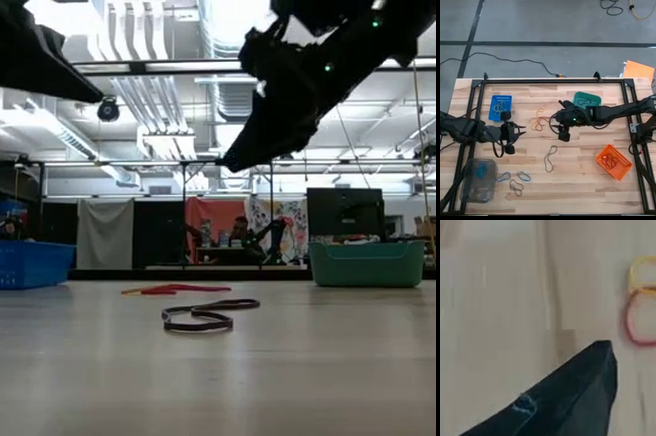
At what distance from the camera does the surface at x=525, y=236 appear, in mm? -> ~289 millimetres.
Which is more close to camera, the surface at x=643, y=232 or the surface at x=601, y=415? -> The surface at x=601, y=415.
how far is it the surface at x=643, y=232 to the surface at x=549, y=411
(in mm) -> ~234 millimetres.
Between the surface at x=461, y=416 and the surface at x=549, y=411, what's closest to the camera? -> The surface at x=549, y=411.
